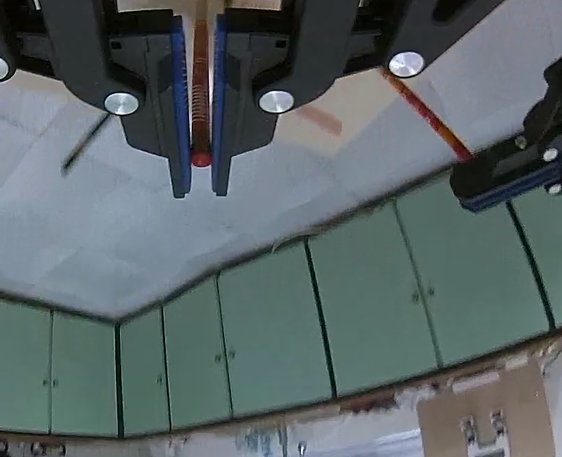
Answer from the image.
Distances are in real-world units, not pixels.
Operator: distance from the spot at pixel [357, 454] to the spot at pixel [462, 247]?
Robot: 1.17 m
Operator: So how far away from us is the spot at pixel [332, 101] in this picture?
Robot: 0.57 m
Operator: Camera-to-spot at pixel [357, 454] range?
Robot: 1.89 m
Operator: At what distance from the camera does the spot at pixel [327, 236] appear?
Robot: 1.80 m
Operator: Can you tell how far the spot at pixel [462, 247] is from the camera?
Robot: 1.46 m
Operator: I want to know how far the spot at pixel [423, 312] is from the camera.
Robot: 1.46 m
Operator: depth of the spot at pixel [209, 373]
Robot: 1.87 m
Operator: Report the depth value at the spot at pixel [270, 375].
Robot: 1.69 m
